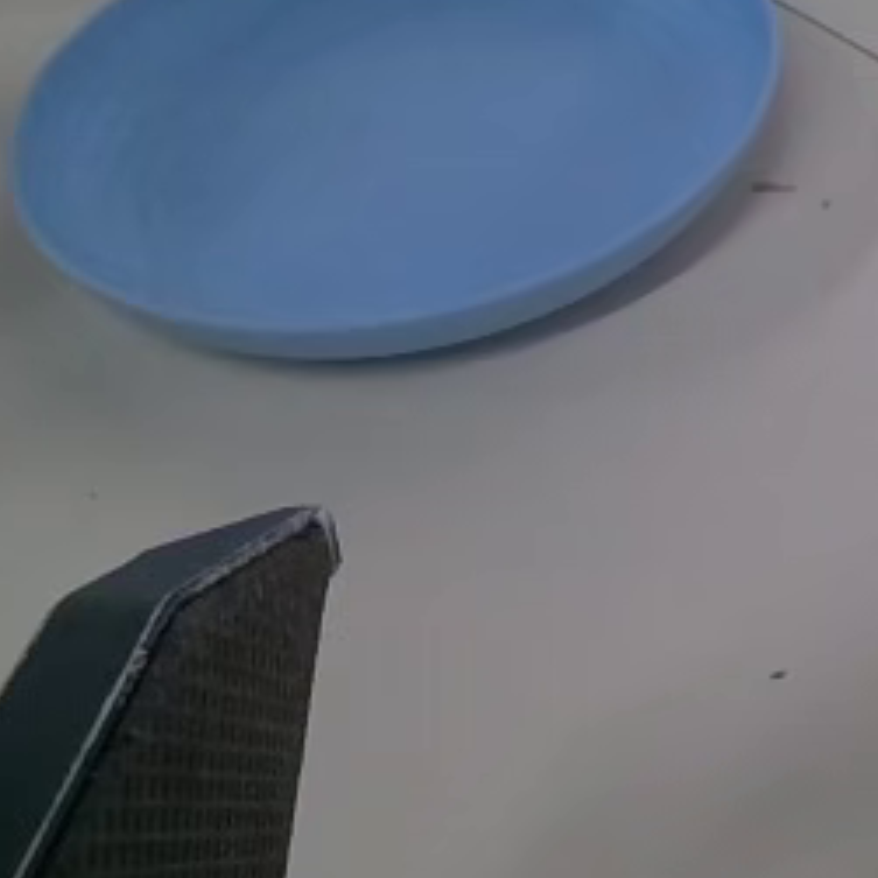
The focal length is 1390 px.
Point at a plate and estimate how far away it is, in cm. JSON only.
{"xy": [393, 120], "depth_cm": 37.6}
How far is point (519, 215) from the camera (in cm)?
33.9
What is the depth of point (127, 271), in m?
0.333
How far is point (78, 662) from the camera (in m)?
0.072
